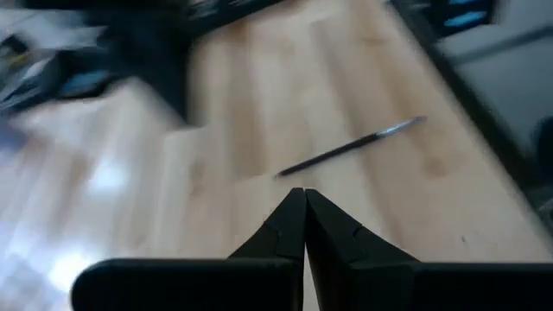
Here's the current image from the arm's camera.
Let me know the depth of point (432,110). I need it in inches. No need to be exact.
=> 10 inches
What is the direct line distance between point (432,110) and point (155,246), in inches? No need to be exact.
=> 12 inches
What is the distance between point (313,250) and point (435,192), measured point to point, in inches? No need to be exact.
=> 7 inches
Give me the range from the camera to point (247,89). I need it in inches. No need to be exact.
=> 14 inches
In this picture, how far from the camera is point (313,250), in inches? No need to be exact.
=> 3 inches
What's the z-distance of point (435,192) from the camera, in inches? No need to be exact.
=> 9 inches
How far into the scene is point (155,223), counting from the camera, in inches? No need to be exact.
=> 12 inches
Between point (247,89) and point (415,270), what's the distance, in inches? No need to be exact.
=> 14 inches
